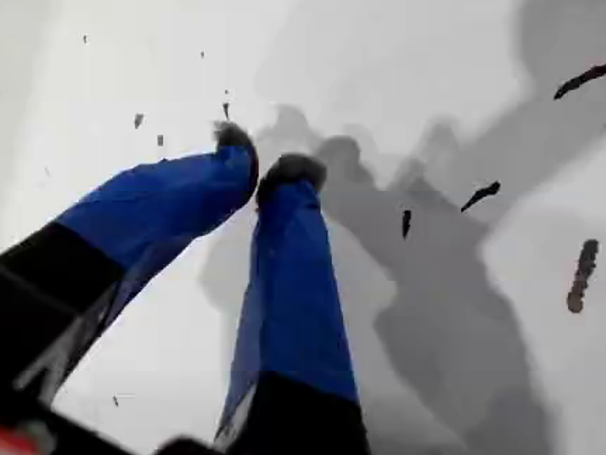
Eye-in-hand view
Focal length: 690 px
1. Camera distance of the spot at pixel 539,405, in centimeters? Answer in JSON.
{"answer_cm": 17.0}
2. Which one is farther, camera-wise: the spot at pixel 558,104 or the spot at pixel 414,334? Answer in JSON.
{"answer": "spot at pixel 414,334"}
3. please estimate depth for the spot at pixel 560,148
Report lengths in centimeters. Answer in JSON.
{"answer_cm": 15.2}
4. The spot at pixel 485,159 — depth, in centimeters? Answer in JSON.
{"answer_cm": 15.9}
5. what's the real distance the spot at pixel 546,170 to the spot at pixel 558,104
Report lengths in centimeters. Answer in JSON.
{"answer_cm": 1.4}
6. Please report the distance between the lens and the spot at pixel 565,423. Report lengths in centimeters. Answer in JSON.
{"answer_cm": 16.8}
